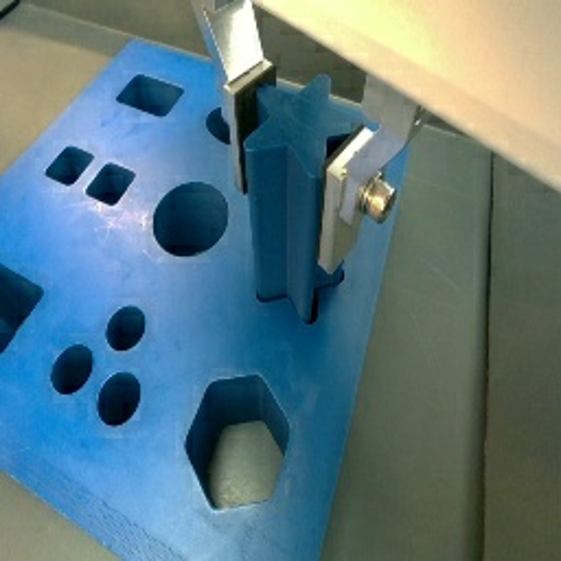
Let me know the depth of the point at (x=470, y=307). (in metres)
Around 0.228 metres.
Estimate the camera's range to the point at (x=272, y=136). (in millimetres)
Its depth is about 118 millimetres.
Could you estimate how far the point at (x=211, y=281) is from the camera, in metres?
The point at (x=211, y=281) sits about 0.171 metres away.
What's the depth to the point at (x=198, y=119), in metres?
0.228 metres.
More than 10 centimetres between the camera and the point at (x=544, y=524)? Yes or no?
yes
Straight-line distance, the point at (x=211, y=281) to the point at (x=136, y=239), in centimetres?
Somewhere around 4.7 centimetres.
